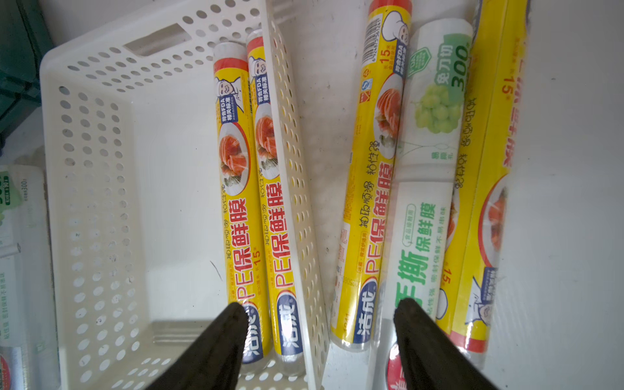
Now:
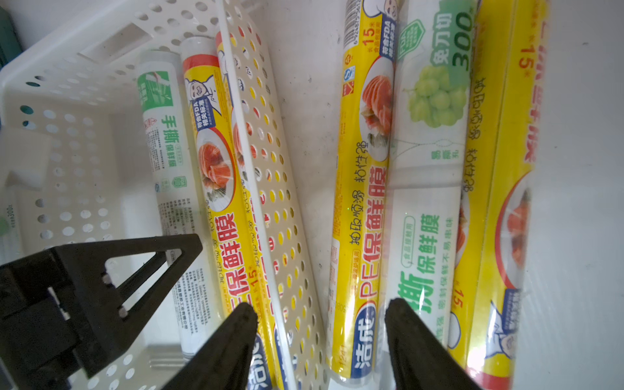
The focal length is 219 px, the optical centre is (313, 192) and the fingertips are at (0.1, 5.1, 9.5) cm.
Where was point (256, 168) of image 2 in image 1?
[285, 158]
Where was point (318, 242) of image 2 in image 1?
[327, 228]
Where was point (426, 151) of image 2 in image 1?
[427, 152]
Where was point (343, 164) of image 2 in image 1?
[357, 159]
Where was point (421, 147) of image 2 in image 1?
[423, 148]
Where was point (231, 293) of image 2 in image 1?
[236, 268]
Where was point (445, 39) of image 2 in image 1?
[447, 65]
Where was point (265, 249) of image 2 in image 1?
[290, 226]
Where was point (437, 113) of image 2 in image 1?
[438, 122]
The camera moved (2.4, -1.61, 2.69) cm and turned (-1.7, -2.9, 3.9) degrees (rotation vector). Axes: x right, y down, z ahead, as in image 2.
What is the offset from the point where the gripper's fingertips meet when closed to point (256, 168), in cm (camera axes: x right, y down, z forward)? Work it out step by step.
Match in image 1: (285, 158)
Lens distortion: small
With the camera's turn undone = (285, 158) rotated by (1.7, 2.9, -3.9) degrees = (294, 153)
Parallax in x = 294 - 256 = 38 px
Pixels from centre = 294 - 313 = -19 px
Depth = (focal length × move right - pixels from centre × move ahead) / parallax = (219 × 2.4 - (-19) × 2.69) / 38 = (525.6 - (-51.11)) / 38 = 576.71 / 38 = 15.2 cm
Right of the camera = (x - centre x) × depth / focal length = (256 - 313) × 15.2 / 219 = -4.0 cm
Down from the camera = (y - centre y) × depth / focal length = (168 - 192) × 15.2 / 219 = -1.7 cm
Offset = (right, down, depth) - fingertips = (-4.0, -1.7, 15.2) - (0.1, 5.1, 9.5) = (-4.1, -6.8, 5.7) cm
Is that point where the fingertips would close? no
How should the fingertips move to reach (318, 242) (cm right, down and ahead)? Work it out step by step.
Match in image 1: (327, 228)
Lens distortion: small
With the camera's turn undone = (327, 228) rotated by (1.7, 2.9, -3.9) degrees = (340, 220)
Parallax in x = 340 - 318 = 22 px
Pixels from centre = 340 - 313 = 27 px
Depth = (focal length × move right - pixels from centre × move ahead) / parallax = (219 × 2.4 - 27 × 2.69) / 22 = (525.6 - 72.63) / 22 = 452.97 / 22 = 20.6 cm
Right of the camera ≈ 0.5 cm
Down from the camera ≈ 4.4 cm
Offset = (right, down, depth) - fingertips = (0.5, 4.4, 20.6) - (0.1, 5.1, 9.5) = (0.4, -0.7, 11.1) cm
Is that point where the fingertips would close? no
